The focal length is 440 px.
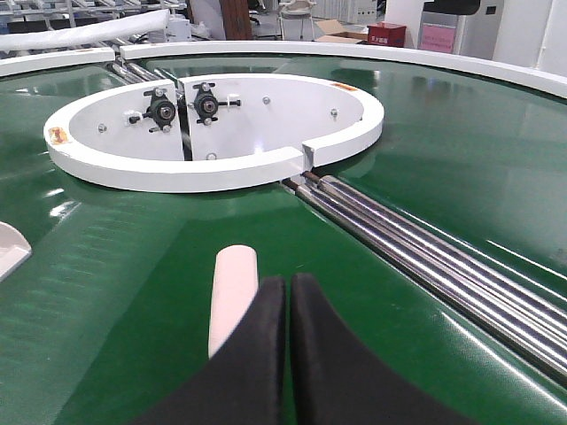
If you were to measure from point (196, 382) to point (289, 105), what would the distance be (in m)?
1.03

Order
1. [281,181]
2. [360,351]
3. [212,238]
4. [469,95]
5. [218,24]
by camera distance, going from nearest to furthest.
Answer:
[360,351] → [212,238] → [281,181] → [469,95] → [218,24]

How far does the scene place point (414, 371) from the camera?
0.36 m

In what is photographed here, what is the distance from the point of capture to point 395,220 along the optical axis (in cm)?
57.5

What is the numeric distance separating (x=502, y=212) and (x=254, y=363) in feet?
1.94

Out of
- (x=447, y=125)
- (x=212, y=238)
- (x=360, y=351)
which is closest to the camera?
(x=360, y=351)

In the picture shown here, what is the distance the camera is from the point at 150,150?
3.475 ft

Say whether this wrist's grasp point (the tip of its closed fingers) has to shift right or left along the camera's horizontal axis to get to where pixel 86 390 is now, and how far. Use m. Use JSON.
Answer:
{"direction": "left", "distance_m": 0.155}

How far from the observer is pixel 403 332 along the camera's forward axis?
15.73 inches

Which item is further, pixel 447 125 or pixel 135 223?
pixel 447 125

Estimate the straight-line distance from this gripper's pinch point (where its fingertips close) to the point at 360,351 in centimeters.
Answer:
5.0

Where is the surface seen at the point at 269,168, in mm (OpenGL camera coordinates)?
(-21, 43, -644)

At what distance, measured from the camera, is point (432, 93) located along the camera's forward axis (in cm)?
113.5

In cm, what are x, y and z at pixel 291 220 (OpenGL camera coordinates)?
(1.0, -2.9, -57.1)

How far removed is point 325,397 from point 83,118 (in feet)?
3.01

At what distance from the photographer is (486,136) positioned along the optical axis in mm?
849

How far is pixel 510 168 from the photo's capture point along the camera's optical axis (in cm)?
71.5

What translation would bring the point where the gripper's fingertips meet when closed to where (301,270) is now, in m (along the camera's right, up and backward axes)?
(0.019, -0.049, -0.358)

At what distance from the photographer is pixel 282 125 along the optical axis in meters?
1.14

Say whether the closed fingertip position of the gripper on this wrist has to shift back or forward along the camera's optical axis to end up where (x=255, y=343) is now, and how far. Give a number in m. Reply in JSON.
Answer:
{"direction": "back", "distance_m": 0.032}

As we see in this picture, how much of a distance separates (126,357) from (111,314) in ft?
0.20

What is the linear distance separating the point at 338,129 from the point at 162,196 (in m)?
0.53

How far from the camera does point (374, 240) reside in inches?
20.94

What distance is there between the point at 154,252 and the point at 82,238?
0.320ft

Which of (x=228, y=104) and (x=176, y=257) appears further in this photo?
(x=228, y=104)

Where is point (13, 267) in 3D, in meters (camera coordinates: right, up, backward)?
(-0.294, -0.076, -0.480)

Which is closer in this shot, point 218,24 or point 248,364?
point 248,364
